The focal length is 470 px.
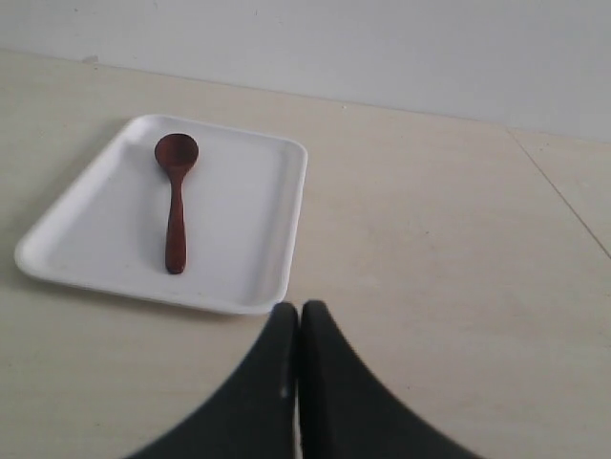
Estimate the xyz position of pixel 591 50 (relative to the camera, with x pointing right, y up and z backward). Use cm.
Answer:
(38.3, 21.1, -63.2)

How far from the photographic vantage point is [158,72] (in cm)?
64.7

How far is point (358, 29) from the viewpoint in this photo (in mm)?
613

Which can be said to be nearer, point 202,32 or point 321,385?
point 321,385

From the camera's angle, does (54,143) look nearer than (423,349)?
No

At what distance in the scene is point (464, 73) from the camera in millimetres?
654

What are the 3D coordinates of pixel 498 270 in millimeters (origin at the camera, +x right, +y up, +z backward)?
(177, -55, -430)

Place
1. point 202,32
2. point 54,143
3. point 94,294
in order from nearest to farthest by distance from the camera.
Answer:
1. point 94,294
2. point 54,143
3. point 202,32

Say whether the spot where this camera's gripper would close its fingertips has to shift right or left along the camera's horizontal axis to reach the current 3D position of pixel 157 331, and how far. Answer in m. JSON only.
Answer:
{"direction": "left", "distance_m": 0.097}

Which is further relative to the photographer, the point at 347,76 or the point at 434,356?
the point at 347,76

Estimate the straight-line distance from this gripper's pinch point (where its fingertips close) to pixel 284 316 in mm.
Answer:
17

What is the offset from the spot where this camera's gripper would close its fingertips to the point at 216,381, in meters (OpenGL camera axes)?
(-0.054, -0.075, -0.174)

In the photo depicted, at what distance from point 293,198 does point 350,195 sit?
0.216 feet

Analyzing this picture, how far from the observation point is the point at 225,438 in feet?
0.208

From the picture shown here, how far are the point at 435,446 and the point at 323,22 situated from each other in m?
0.609

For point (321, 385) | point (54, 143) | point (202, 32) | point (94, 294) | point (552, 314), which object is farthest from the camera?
point (202, 32)

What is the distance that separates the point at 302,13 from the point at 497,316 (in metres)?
0.430

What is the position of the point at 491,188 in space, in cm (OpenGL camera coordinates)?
(21.8, 2.3, -55.0)

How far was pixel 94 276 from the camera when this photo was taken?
0.344m

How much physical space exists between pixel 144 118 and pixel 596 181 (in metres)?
0.564

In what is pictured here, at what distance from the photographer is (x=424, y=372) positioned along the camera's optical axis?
0.325 meters

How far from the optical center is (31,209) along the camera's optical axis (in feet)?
1.276

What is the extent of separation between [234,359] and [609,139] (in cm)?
68.9

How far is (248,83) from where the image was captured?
2.166 feet

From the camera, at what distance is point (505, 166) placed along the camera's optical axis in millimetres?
602

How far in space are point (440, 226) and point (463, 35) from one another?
293 mm

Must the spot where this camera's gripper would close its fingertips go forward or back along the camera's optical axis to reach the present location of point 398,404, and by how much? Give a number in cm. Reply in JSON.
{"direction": "back", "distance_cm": 4.6}
